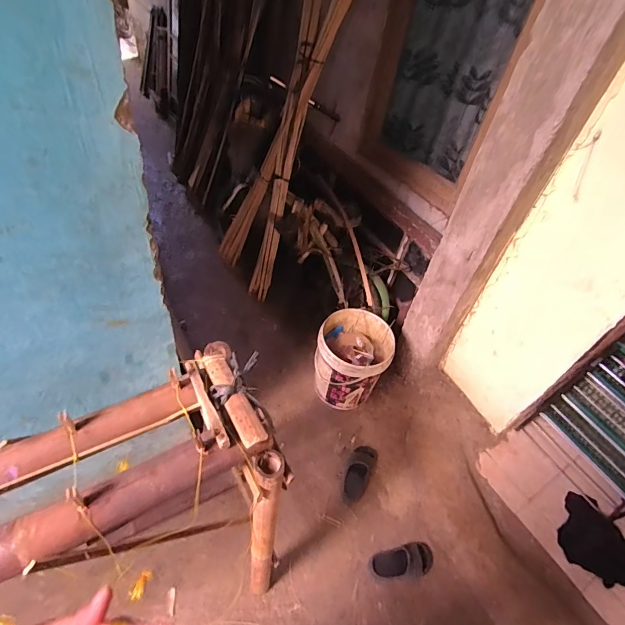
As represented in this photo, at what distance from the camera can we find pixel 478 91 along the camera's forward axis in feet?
4.973

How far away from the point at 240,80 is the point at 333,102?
65.2cm

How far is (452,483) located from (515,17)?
5.578 ft

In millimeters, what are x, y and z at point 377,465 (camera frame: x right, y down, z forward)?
(271, 644, 1633)

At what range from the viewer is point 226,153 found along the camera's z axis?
242.1cm

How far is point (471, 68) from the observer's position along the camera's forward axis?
1.495 meters

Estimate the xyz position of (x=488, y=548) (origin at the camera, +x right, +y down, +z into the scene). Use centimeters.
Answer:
(64.8, 87.2, 143.6)

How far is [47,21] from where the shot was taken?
49.0cm

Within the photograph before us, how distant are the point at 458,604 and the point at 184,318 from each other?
1651mm

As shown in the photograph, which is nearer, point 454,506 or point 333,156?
point 454,506

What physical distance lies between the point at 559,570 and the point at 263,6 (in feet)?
9.408

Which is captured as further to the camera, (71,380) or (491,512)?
(491,512)

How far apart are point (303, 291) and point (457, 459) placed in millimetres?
1116

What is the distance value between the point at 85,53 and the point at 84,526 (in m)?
0.663

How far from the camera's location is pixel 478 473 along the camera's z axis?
164.4cm

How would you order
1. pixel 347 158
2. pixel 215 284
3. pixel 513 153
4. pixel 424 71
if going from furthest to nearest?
1. pixel 215 284
2. pixel 347 158
3. pixel 424 71
4. pixel 513 153

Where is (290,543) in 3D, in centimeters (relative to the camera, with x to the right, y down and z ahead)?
(-8.0, 82.7, 139.2)

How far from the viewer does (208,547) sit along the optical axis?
1.328 metres

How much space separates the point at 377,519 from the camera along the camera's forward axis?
1.503 meters

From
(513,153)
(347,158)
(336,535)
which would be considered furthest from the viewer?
(347,158)

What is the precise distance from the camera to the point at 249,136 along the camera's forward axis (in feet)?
7.261

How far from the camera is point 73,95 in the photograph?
0.553 m

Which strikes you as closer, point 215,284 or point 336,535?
point 336,535
